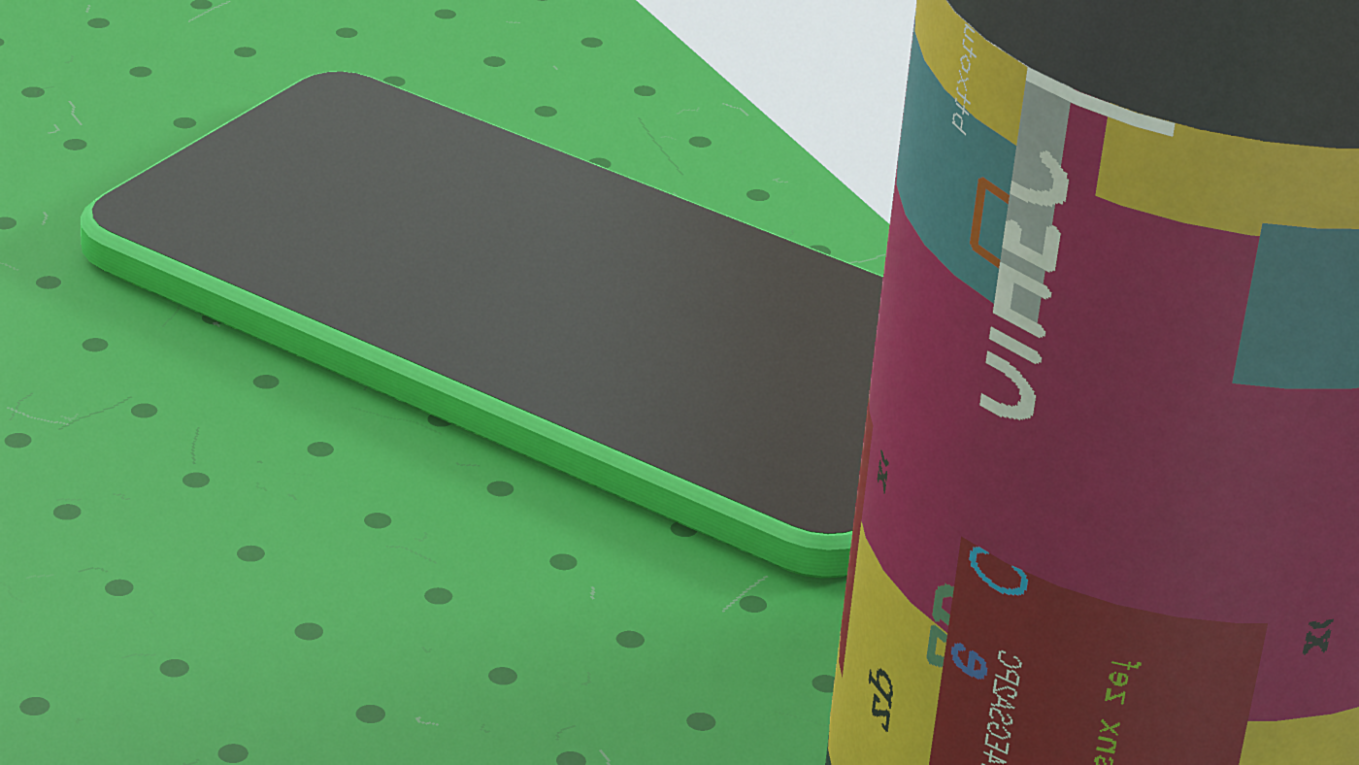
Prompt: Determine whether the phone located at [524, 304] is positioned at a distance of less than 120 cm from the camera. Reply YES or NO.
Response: YES

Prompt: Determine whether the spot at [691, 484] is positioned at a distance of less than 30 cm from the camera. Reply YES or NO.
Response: NO

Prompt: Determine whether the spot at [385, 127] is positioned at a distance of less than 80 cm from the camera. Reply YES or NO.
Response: YES

